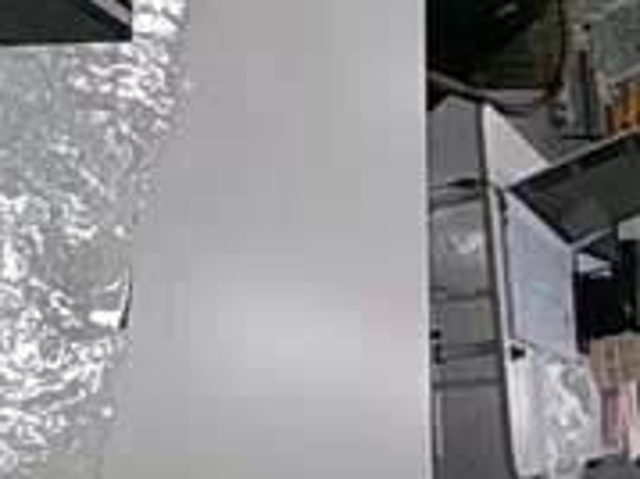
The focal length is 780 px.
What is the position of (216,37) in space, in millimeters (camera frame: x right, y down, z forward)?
(-56, -117, 490)

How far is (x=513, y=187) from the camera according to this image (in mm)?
1236

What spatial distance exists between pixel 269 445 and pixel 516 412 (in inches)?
29.55

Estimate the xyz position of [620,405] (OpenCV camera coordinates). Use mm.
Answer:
(661, 368, 1616)

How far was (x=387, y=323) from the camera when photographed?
23.63 inches

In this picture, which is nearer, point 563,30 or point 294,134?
point 294,134

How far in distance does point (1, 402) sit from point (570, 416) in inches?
47.75

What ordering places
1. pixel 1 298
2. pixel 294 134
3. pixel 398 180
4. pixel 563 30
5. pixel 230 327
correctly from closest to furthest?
pixel 1 298
pixel 230 327
pixel 294 134
pixel 398 180
pixel 563 30

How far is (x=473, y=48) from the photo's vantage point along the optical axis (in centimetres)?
148.2

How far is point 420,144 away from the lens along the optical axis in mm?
700

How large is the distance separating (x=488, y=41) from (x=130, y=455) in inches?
49.64

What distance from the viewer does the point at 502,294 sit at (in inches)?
45.63

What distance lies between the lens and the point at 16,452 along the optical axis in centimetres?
32.0

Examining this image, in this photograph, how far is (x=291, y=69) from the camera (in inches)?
21.75

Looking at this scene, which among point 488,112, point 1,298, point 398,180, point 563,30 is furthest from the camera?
point 563,30

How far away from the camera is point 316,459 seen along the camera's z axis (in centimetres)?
49.4

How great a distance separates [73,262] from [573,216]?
3.836ft

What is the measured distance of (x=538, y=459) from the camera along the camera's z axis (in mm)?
1177

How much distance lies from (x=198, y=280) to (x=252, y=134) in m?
0.111

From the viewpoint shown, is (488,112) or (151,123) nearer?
(151,123)

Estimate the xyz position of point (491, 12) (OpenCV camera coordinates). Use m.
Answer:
(0.312, -0.413, 1.415)

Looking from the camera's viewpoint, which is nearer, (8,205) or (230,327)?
(8,205)

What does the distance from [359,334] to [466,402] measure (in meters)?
2.679
